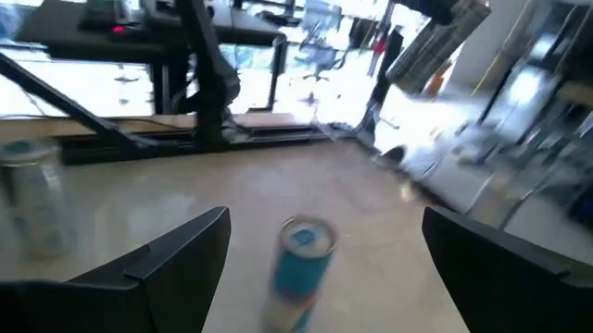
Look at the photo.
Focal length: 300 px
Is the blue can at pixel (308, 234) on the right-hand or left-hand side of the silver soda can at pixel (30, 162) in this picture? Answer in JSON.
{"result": "right"}
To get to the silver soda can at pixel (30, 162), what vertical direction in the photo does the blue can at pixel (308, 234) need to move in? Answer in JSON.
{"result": "up"}
